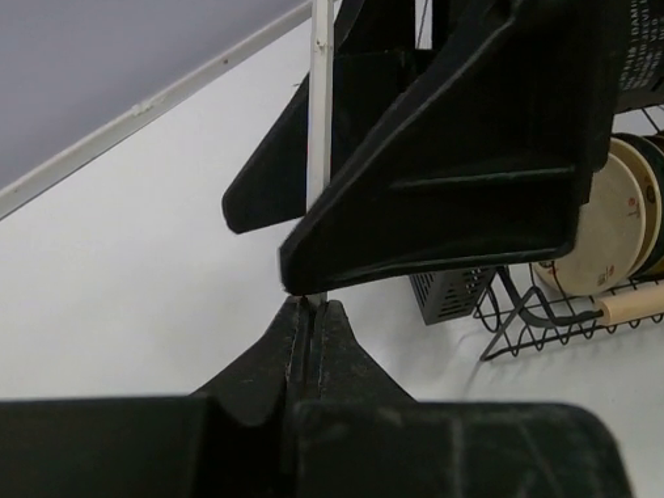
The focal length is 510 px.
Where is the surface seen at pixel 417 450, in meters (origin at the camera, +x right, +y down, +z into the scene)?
(0.005, 0.013, 0.032)

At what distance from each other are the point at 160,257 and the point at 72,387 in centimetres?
15.7

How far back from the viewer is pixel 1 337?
20.37 inches

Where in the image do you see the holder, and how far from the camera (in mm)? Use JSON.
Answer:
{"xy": [451, 296], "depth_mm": 439}

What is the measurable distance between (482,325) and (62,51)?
549 millimetres

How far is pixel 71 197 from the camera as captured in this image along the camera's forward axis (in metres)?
0.60

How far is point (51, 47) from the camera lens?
555 millimetres

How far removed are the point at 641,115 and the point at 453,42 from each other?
27.49 inches

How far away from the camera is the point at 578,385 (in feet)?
1.67

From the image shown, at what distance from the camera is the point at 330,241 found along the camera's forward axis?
0.13 m

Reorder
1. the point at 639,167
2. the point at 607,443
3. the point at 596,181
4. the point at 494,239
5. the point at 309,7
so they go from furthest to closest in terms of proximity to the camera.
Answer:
the point at 309,7
the point at 596,181
the point at 639,167
the point at 494,239
the point at 607,443

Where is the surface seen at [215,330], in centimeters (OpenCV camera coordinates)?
(-12.0, 8.4, 52.8)

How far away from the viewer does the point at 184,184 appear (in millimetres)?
618

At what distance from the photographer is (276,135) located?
6.54 inches

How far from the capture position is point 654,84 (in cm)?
17.3

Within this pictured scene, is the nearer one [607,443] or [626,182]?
[607,443]

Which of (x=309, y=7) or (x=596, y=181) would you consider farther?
(x=309, y=7)

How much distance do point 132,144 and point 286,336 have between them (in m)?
0.61
